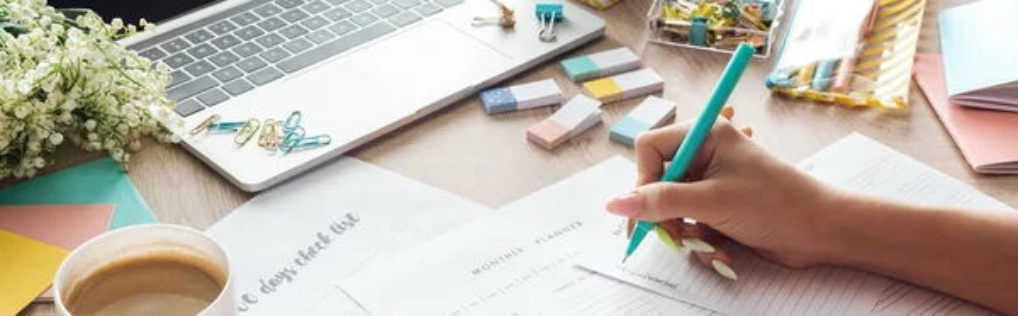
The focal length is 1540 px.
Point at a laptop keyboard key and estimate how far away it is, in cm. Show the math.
Pixel: (335, 46)
Opposite edges: (280, 68), (391, 26)
Size in pixels = √((391 − 280)² + (68 − 26)²) = 119 px
True size ≈ 7.8 cm
Distance = focal length × true size ÷ size in pixels = 1540 × 7.8 ÷ 119 = 100.9 cm
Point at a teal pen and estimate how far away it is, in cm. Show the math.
Pixel: (698, 133)
Opposite edges: (623, 260), (749, 46)
Size in pixels = √((749 − 623)² + (260 − 46)²) = 248 px
True size ≈ 13.4 cm
Distance = focal length × true size ÷ size in pixels = 1540 × 13.4 ÷ 248 = 83.2 cm
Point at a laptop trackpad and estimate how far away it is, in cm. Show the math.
Pixel: (389, 80)
Opposite edges: (277, 109), (504, 55)
Size in pixels = √((504 − 277)² + (109 − 55)²) = 233 px
True size ≈ 15.0 cm
Distance = focal length × true size ÷ size in pixels = 1540 × 15.0 ÷ 233 = 99.1 cm
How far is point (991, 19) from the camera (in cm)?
103.6
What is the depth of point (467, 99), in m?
0.988
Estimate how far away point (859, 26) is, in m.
1.049
